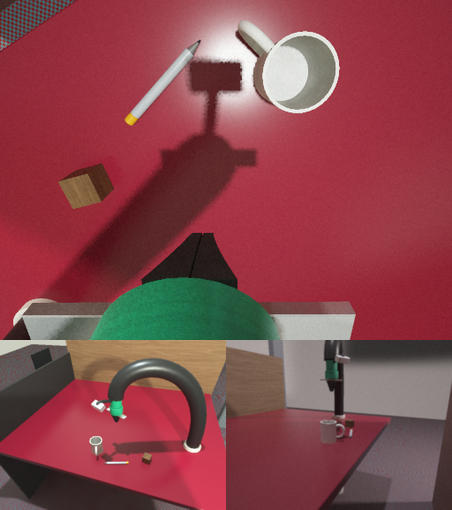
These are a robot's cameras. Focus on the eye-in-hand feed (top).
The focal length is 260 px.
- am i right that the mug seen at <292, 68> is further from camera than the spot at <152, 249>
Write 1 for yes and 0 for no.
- 0
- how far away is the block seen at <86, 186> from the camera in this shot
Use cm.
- About 31.2 centimeters.
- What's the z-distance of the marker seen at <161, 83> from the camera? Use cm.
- About 29.6 centimeters.
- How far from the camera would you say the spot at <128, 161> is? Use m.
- About 0.342 meters.
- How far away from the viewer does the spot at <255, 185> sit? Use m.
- About 0.354 meters.
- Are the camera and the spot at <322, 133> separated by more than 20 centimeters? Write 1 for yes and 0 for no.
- 1
